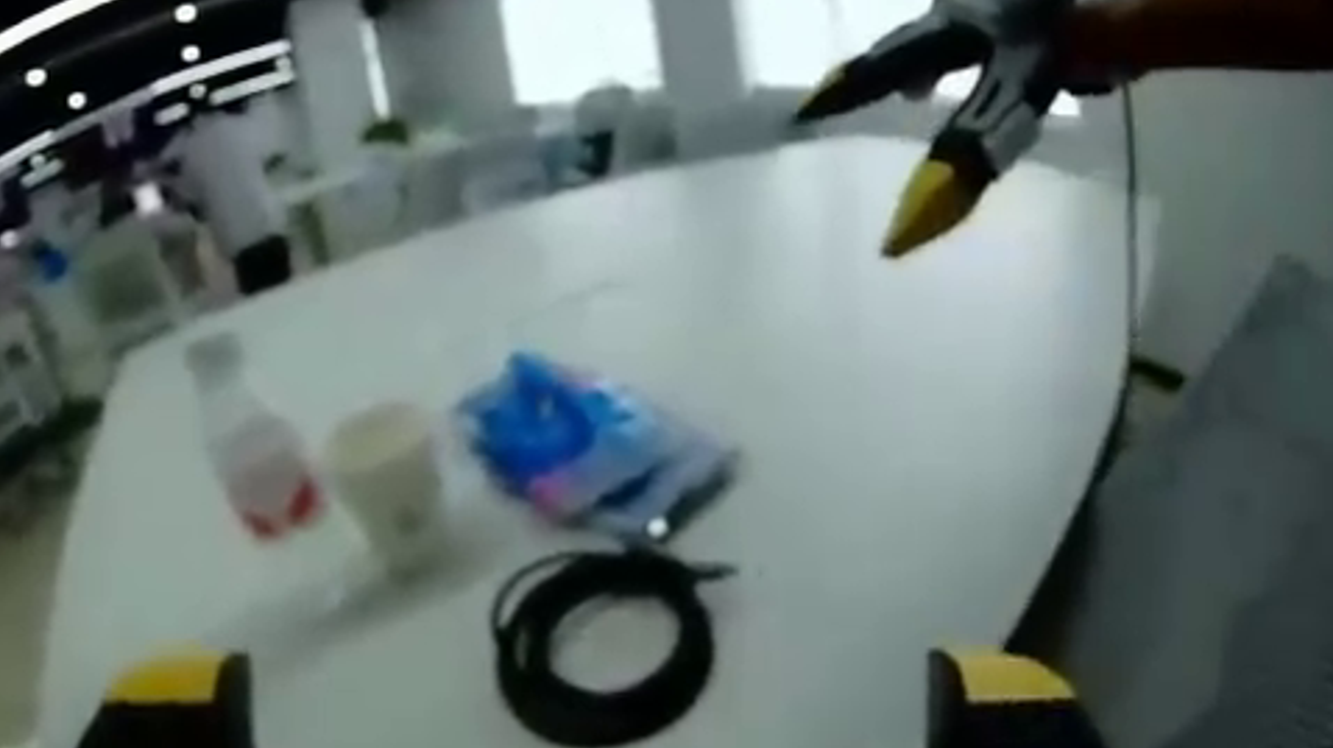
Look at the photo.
If you covered the left half of this photo with your hand, would most of the cup still be visible?
=> no
Compared with panning left, does panning the camera right carry less or more chance of the cup blocking the middle of the view?
=> less
